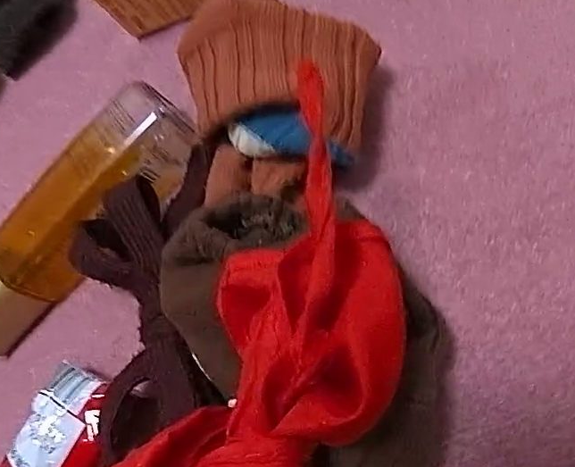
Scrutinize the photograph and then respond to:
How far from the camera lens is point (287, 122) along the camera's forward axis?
0.483 feet

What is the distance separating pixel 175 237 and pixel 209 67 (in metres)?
0.052

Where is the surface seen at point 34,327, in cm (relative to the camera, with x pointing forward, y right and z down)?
(19.7, -9.9, 3.4)

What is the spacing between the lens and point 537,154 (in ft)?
0.515

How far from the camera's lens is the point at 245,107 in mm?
149

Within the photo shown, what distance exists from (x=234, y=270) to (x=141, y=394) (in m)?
0.059

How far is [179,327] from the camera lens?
0.144 meters

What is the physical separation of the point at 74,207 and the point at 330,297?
10.9 centimetres

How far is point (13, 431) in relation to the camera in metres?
0.186

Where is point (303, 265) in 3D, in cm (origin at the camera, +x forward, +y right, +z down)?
(11.6, 0.3, 0.7)

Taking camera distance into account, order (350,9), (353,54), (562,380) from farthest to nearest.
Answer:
1. (350,9)
2. (353,54)
3. (562,380)

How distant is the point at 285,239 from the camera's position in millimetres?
139

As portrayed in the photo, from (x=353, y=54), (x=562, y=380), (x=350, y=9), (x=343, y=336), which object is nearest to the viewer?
(x=343, y=336)

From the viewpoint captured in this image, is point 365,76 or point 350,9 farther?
point 350,9

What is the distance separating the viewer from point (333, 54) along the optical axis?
0.496 ft

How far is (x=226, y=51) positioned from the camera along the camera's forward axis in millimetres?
155

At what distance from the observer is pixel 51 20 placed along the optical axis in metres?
0.248

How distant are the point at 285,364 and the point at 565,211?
0.100 meters

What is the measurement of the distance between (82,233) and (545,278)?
0.143 metres

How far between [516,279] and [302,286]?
0.071 meters

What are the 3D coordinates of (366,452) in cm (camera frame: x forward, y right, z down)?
(12.2, 2.0, 5.1)

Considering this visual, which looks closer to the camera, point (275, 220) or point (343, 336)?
point (343, 336)
